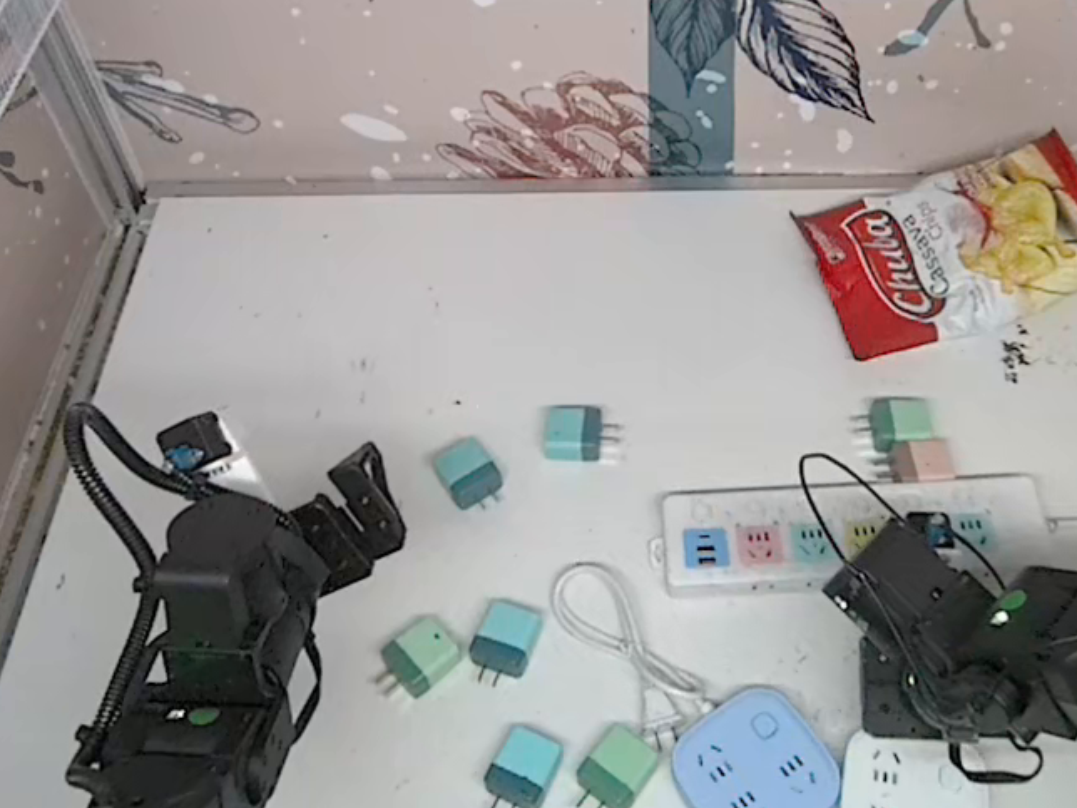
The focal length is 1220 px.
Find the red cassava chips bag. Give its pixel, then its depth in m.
(944, 255), 1.122 m
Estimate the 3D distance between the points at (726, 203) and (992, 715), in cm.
70.3
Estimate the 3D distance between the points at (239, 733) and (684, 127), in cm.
76.7
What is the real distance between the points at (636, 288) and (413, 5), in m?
0.333
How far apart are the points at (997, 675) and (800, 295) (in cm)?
54.7
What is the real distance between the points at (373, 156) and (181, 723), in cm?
72.2
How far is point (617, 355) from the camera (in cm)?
109.6
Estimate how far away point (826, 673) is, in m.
0.907
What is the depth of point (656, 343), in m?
1.100
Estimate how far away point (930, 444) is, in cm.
102.7
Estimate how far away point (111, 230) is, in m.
1.273
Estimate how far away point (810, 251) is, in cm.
116.1
